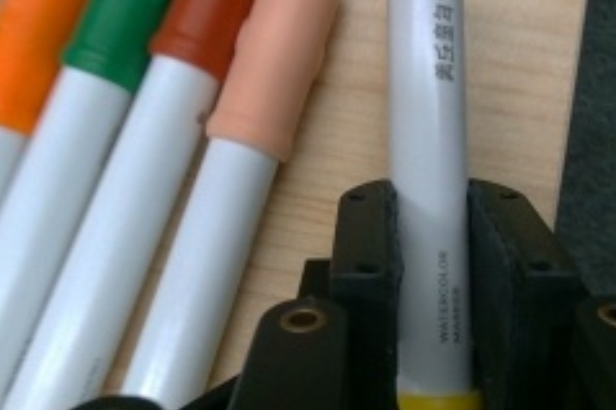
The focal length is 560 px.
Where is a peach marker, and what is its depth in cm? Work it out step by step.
Pixel: (266, 81)
Edges: (202, 162), (270, 186)
Size in the image = √((270 − 202)² + (186 − 162)²) = 72 px
Real size ≈ 1.4 cm
Distance from the camera = focal length × real size / size in the image = 560 × 1.4 / 72 = 10.9 cm
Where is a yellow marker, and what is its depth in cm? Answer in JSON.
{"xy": [426, 119], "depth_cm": 9.0}
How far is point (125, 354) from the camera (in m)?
0.12
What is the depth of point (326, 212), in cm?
12.3
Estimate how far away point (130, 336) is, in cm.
11.7
